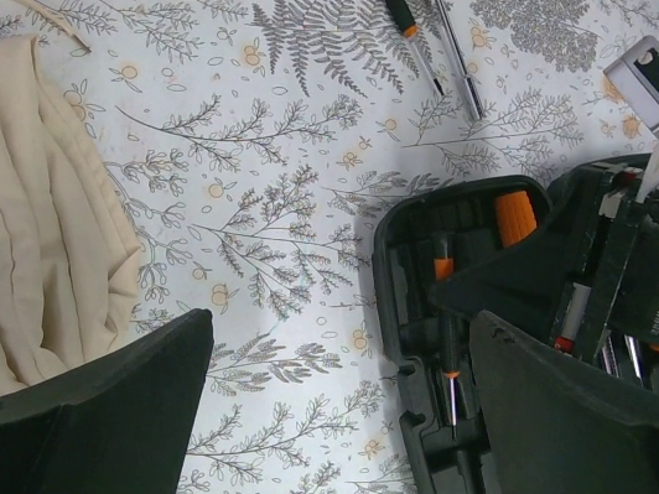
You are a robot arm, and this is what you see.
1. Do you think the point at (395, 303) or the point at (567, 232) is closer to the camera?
the point at (567, 232)
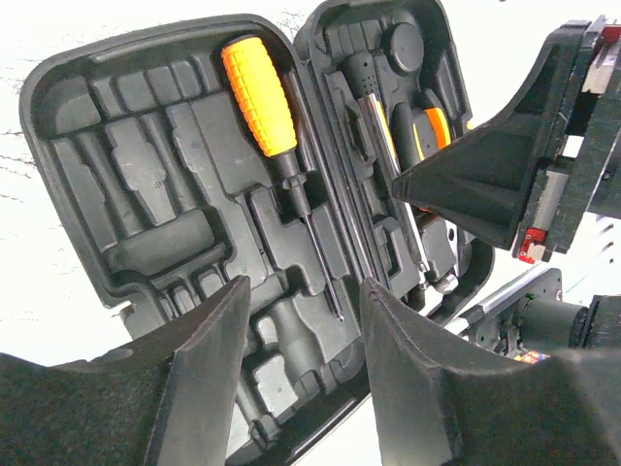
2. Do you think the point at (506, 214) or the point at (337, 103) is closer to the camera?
the point at (506, 214)
